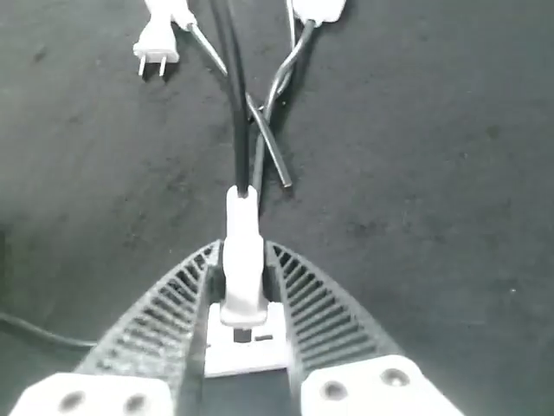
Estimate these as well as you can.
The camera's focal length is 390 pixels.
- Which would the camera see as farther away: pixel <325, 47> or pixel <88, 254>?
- Pixel <325, 47> is further away.
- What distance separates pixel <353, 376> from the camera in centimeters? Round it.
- Looks like 8 cm.
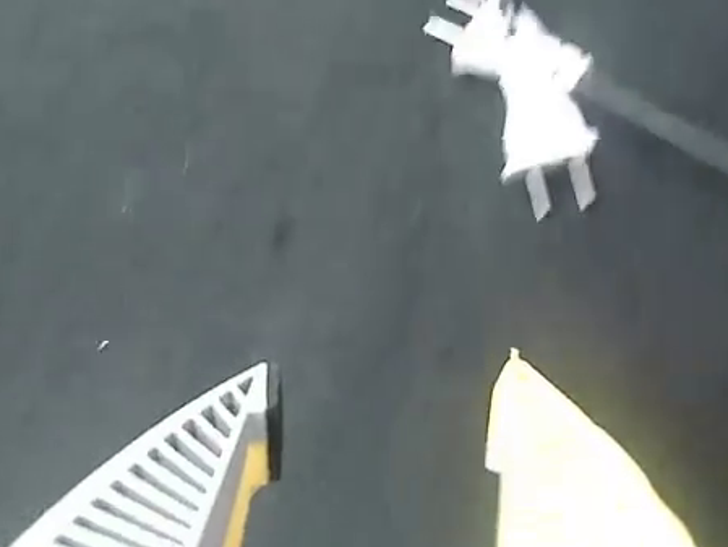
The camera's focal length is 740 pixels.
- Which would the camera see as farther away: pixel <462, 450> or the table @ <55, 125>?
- The table @ <55, 125> is further away.
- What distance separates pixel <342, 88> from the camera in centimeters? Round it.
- Looks like 23 cm.
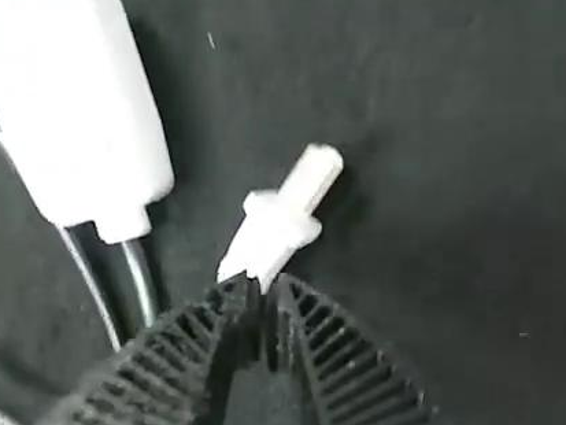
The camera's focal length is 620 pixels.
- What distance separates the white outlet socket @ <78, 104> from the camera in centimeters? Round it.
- Looks like 14 cm.
